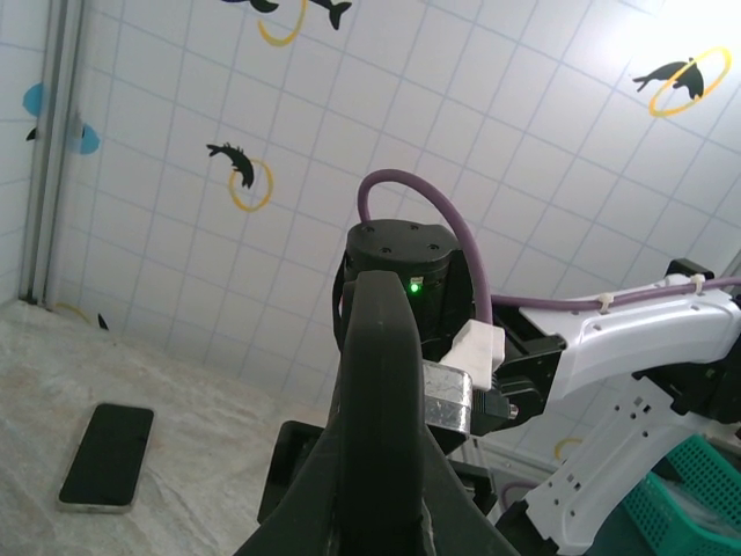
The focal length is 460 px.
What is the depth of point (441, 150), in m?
0.666
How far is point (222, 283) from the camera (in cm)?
75.2
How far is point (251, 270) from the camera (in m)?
0.742
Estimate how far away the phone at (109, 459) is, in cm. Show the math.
Physical size ≈ 7.3 cm
Edges: (76, 451), (141, 468)
Apparent size = √((141 - 76)² + (468 - 451)²) = 67 px
Distance from the camera = focal length × physical size / apparent size = 460 × 7.3 / 67 = 50.1 cm
